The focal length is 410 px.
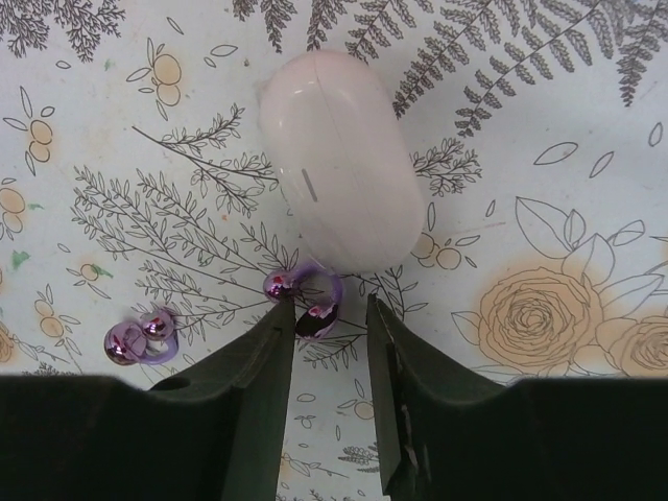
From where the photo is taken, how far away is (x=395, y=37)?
121mm

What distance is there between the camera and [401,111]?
128mm

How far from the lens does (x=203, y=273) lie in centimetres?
16.4

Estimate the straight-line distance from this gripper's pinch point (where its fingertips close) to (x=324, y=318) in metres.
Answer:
0.007

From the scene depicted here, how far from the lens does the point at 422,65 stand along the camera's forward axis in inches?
4.81

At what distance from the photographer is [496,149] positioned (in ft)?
0.415

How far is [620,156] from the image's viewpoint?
0.120 m

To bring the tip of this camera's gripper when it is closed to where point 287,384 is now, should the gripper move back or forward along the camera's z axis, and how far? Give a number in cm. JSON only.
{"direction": "back", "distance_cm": 2.3}

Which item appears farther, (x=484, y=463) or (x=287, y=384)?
(x=287, y=384)

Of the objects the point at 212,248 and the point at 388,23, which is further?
the point at 212,248

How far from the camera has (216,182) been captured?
5.87 inches

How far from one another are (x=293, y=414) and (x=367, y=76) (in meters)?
0.141

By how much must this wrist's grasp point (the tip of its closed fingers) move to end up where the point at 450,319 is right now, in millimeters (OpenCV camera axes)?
(44, 5, 1)

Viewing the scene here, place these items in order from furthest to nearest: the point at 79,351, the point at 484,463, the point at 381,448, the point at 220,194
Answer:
the point at 79,351
the point at 220,194
the point at 381,448
the point at 484,463

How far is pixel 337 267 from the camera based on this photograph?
0.129 meters

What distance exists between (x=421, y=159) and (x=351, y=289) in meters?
0.053

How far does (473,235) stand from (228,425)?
0.344ft

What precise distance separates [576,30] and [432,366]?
0.329 ft

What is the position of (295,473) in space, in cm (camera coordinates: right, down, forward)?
(-1.8, 10.4, 19.4)

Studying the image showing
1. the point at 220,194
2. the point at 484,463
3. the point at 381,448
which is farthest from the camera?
the point at 220,194

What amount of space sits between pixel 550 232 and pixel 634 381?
0.108 meters

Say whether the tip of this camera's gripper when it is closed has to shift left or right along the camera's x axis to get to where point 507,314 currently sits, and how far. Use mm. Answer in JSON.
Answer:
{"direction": "right", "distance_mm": 63}

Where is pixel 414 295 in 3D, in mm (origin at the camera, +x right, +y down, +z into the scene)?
(29, 15, 149)

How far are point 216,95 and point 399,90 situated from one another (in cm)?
6.1

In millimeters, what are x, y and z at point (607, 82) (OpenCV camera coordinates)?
(77, -49, 114)

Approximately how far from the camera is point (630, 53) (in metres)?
0.111
